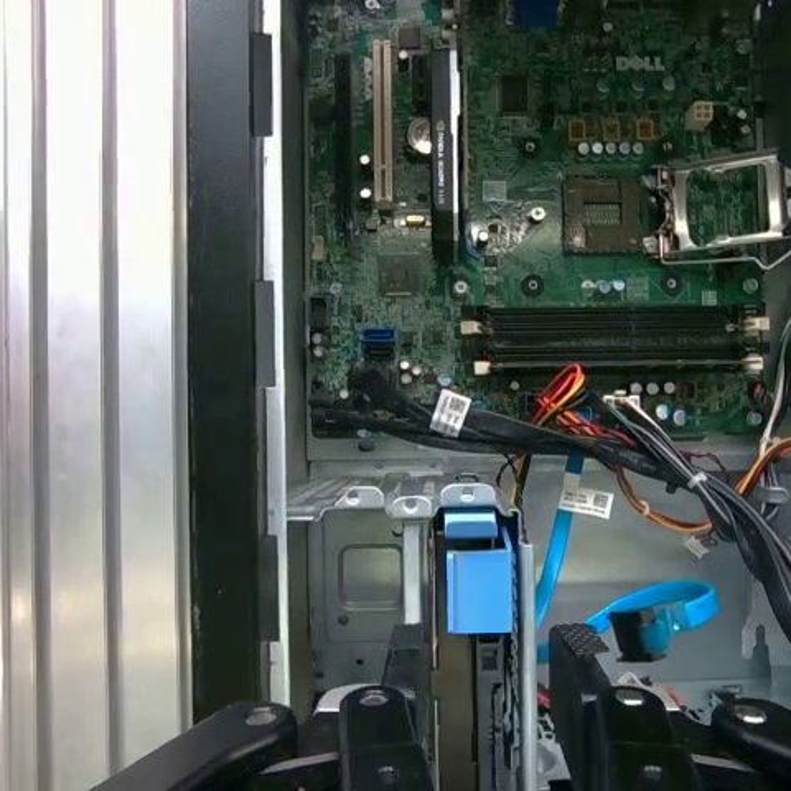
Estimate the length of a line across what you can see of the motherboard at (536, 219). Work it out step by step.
Actual size ≈ 24.1 cm
Edges: (310, 219), (768, 219)
Apparent size = 768 - 310 = 458 px
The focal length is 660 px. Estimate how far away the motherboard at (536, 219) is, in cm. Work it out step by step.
Depth = focal length · actual size / apparent size = 660 · 24.1 / 458 = 34.7 cm
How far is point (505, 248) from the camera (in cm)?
35.1
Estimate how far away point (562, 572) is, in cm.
36.5
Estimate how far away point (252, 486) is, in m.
0.190
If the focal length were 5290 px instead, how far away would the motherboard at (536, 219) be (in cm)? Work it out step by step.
Depth = focal length · actual size / apparent size = 5290 · 24.1 / 458 = 278.4 cm
